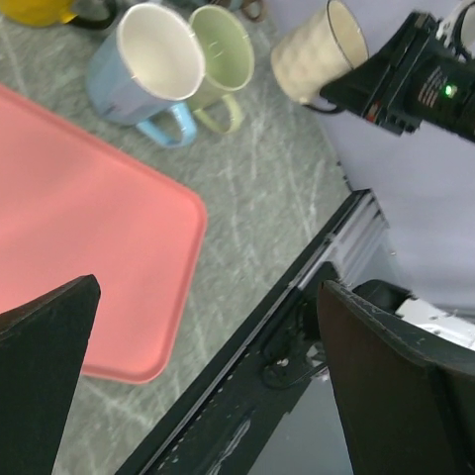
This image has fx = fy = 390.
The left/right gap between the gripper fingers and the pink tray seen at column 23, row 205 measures 177mm to the left.
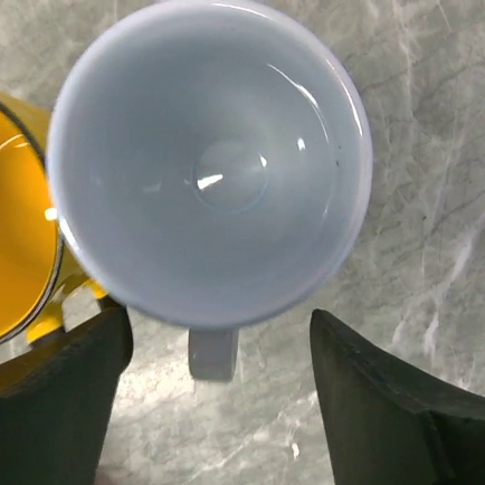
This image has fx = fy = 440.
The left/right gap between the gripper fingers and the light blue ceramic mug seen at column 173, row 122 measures 14mm to the left.
